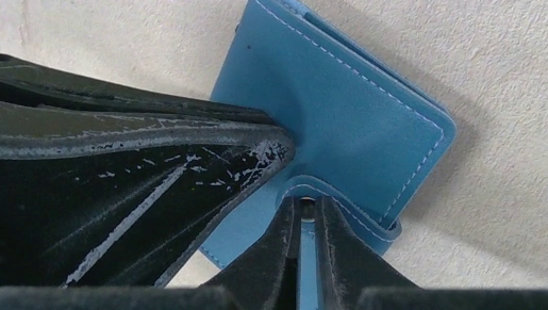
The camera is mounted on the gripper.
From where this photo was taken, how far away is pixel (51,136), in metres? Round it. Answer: That's 0.10 metres.
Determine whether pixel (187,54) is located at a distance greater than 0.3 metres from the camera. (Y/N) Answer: N
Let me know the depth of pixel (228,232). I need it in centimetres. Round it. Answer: Close to 18 centimetres.
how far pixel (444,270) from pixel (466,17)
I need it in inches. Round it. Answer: 3 inches or so.
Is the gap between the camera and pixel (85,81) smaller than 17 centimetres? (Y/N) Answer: Y
